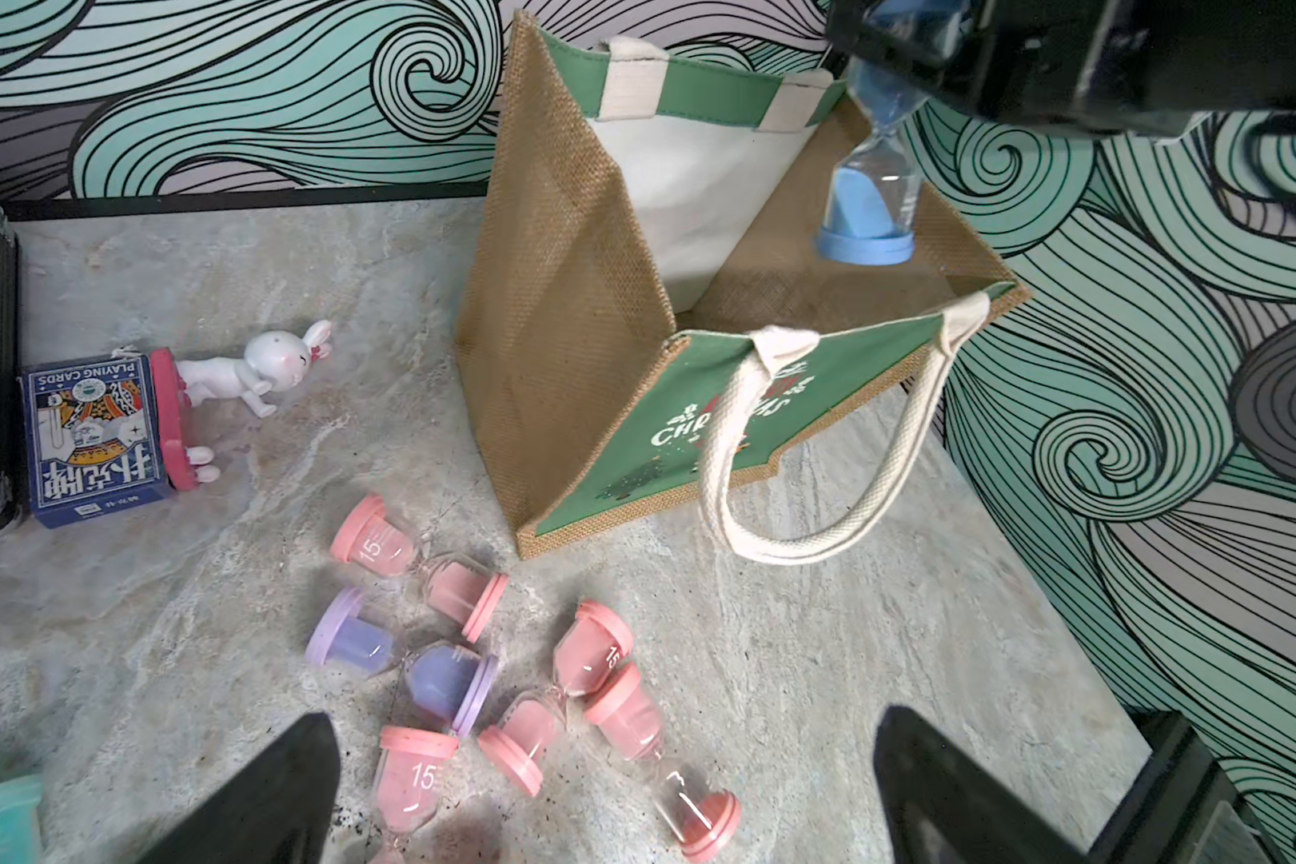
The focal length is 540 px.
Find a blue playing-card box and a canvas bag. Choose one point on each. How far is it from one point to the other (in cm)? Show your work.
Blue playing-card box: at (90, 413), depth ≈ 31.7 cm
Canvas bag: at (618, 396), depth ≈ 24.0 cm
Difference across the image ≈ 31.0 cm
Depth difference = 31.7 - 24.0 = 7.7 cm
Straight-line distance = √(difference across the image² + depth difference²) = √(31.0² + 7.7²) = 31.9 cm
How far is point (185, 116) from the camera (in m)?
0.408
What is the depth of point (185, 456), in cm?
30.5
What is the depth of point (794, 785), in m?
0.379
